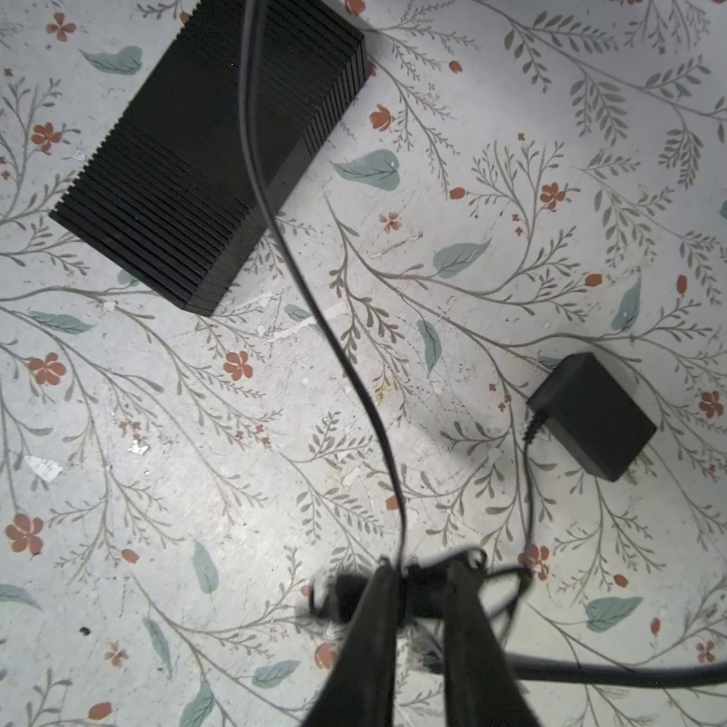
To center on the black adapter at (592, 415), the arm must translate right.
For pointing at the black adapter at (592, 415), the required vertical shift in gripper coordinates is down.
